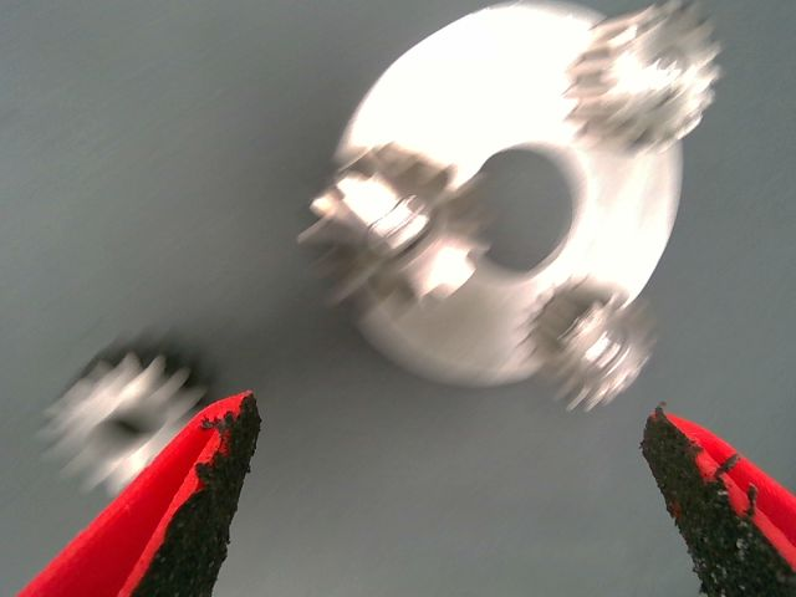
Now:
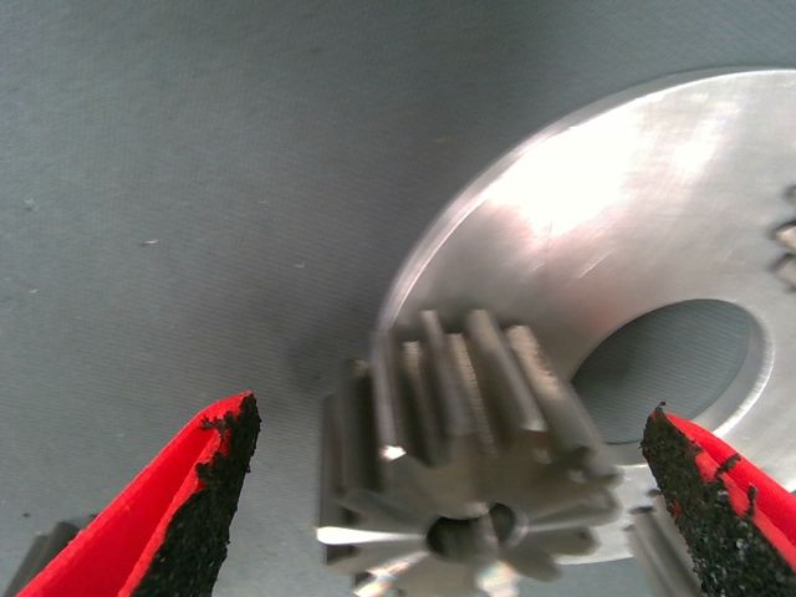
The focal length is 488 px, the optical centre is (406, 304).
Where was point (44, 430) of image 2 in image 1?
[111, 241]
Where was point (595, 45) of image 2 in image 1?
out of view
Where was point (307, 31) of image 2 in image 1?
out of view
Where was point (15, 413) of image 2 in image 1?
[94, 224]
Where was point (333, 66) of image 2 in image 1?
out of view
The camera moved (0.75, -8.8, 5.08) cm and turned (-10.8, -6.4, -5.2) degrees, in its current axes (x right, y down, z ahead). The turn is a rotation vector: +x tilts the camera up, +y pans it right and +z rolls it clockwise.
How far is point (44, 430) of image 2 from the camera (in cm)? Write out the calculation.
Match in image 1: (111, 241)
Lens distortion: small
Corrected for the turn = (111, 241) rotated by (10.8, 6.4, 5.2) degrees = (180, 126)
Disparity in y = 126 − 430 = -304 px
Pixels from centre = 126 − 304 = -178 px
Depth = (focal length × move down − pixels from centre × move ahead) ÷ disparity = (488 × (-8.8) − (-178) × 5.08) ÷ (-304) = (-4294.4 − (-904.24)) ÷ (-304) = -3390.16 ÷ (-304) = 11.2 cm
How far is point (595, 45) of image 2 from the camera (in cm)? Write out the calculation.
Match in image 1: out of view, so can't triangulate
Depth ≈ 8.2 cm
